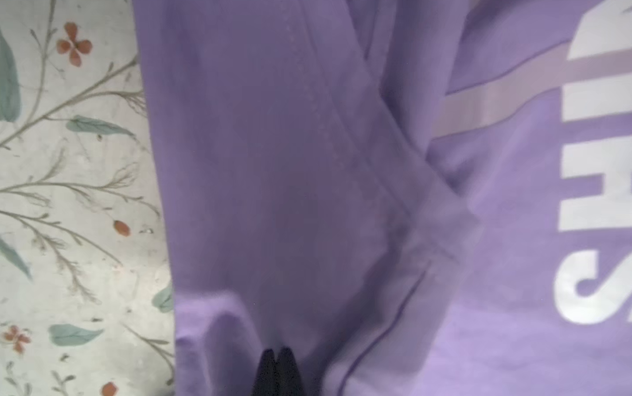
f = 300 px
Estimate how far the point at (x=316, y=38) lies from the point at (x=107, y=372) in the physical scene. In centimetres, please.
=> 17.0 cm
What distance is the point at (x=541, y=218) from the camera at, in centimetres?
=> 11.1 cm
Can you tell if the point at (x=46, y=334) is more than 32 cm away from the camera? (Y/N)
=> N
